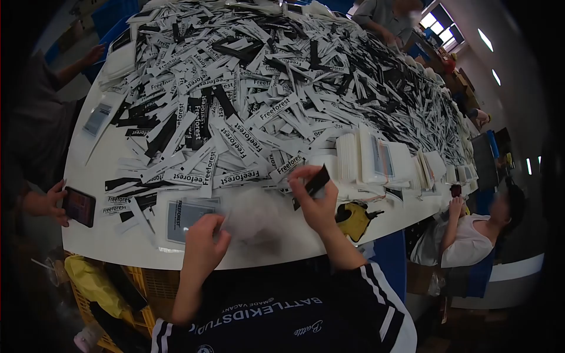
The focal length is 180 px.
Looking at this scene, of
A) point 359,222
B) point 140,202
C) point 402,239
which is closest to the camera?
point 140,202

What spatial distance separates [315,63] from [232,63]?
0.243 m

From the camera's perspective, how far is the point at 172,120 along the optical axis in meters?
0.339

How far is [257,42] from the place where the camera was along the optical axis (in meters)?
0.420

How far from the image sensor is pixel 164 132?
33.7 cm

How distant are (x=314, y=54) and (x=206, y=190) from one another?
48.9 cm

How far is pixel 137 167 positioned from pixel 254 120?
294 millimetres

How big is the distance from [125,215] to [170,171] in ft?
0.515

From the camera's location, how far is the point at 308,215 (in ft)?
0.904

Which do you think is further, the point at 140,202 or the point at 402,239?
the point at 402,239

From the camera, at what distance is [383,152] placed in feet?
1.275

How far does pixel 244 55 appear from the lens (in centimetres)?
39.1

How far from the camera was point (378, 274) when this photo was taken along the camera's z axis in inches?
11.43

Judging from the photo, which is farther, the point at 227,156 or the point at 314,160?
the point at 314,160

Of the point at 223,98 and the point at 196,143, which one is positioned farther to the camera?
the point at 223,98

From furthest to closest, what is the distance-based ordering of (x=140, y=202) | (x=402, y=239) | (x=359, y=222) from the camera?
(x=402, y=239)
(x=359, y=222)
(x=140, y=202)

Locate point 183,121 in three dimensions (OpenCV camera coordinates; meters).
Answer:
(-0.206, -0.118, 0.338)

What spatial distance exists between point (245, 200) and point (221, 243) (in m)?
0.109

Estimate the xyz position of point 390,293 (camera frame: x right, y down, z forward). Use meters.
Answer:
(0.198, 0.210, 0.223)

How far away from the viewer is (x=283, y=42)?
1.416 feet

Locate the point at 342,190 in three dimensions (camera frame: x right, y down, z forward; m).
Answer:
(0.150, 0.035, 0.410)

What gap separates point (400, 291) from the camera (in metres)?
0.550

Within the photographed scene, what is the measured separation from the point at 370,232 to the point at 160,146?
62.5 centimetres
